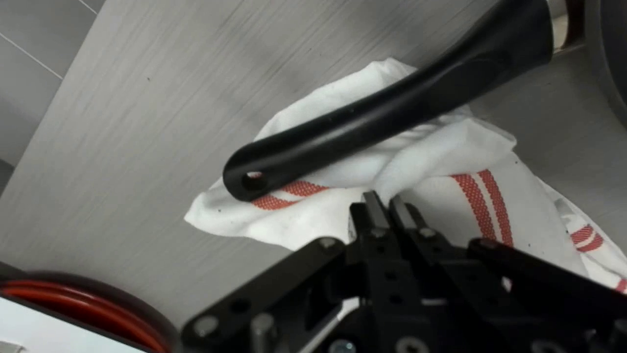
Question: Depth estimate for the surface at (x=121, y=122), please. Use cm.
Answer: 29.7 cm

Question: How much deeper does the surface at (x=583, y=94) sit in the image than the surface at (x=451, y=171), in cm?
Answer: 6.3 cm

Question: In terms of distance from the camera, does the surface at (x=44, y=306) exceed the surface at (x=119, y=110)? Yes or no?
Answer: yes

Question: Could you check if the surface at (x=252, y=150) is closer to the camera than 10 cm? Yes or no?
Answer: no

